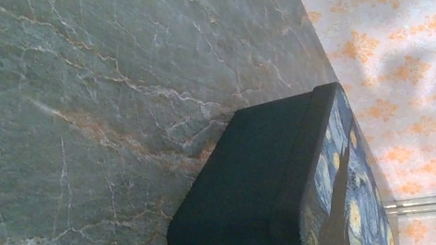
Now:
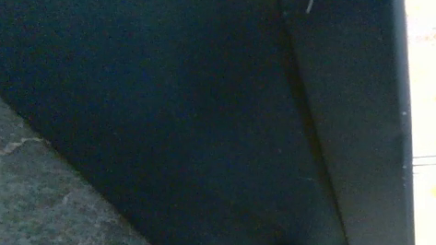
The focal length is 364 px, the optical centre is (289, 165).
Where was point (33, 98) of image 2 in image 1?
[193, 197]
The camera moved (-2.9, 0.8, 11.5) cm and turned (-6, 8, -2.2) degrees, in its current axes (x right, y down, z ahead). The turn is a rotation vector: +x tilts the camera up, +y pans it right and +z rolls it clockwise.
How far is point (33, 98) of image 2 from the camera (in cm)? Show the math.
In image 1: (193, 197)
Lens distortion: small
Corrected for the turn = (193, 197) rotated by (6, -8, 2.2) degrees = (136, 154)
Parallax in x = 136 - 33 = 103 px
Pixels from centre = 136 - 289 = -153 px
Depth = (focal length · move right - pixels from centre · move ahead) / parallax = (364 · (-2.9) - (-153) · 11.5) / 103 = (-1055.6 - (-1759.5)) / 103 = 703.9 / 103 = 6.8 cm
